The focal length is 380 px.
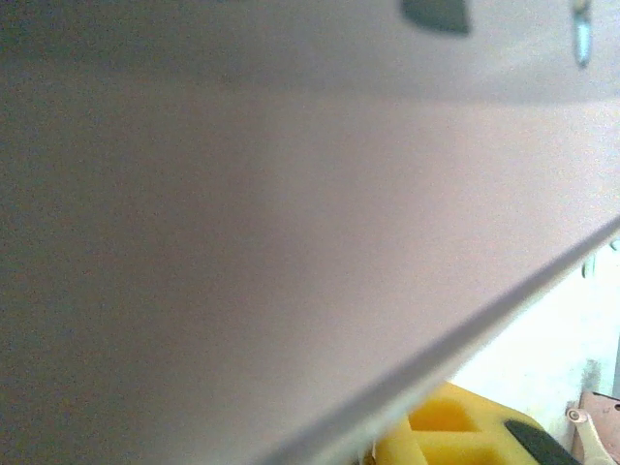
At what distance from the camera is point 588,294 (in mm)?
346

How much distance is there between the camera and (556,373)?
303 mm

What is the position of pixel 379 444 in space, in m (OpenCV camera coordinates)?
(0.012, 0.033, 0.059)

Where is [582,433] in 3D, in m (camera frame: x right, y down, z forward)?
(0.241, 0.171, 0.326)

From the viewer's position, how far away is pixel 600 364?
39.2cm

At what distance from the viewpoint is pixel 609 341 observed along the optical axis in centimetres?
41.3

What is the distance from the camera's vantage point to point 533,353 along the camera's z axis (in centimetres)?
26.6

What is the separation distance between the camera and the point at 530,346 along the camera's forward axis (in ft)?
0.857

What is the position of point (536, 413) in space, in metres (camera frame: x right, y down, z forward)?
(0.172, 0.131, 0.279)

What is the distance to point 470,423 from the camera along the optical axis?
0.062m

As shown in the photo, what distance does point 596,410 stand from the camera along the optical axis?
1.110ft

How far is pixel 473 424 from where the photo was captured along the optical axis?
61 millimetres
